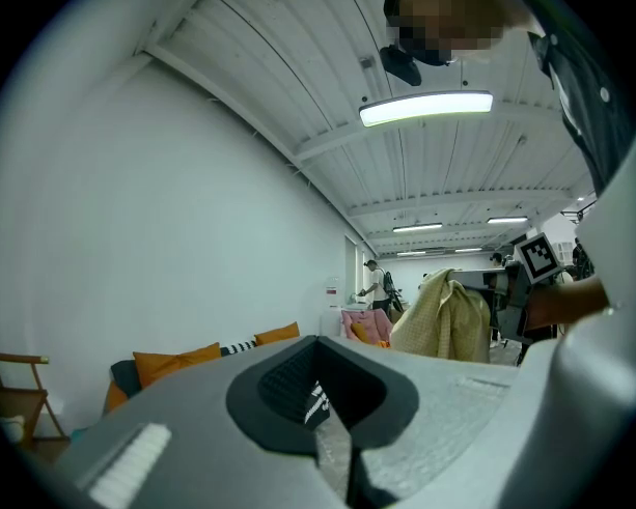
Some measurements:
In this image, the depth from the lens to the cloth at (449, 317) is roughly 0.7 ft.
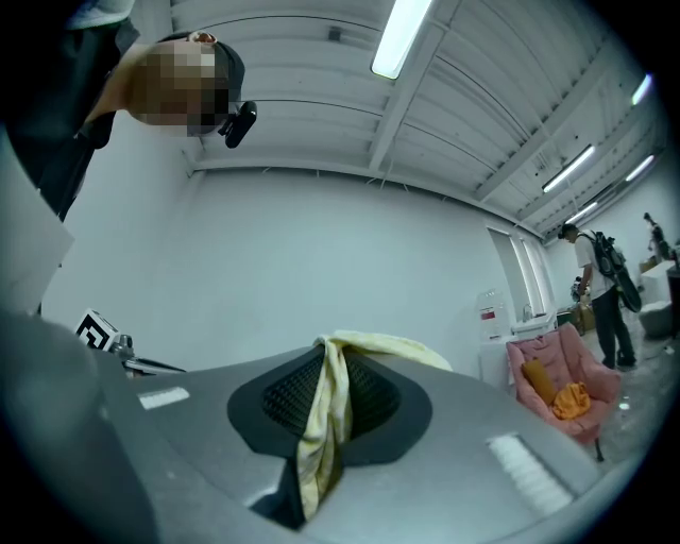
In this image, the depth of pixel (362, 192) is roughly 5.4 ft.
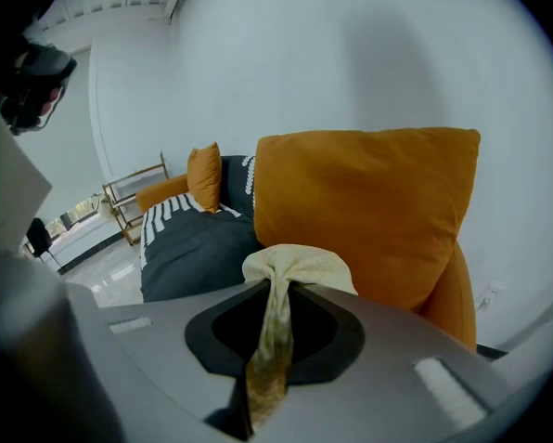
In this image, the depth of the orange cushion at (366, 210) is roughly 0.6 ft.
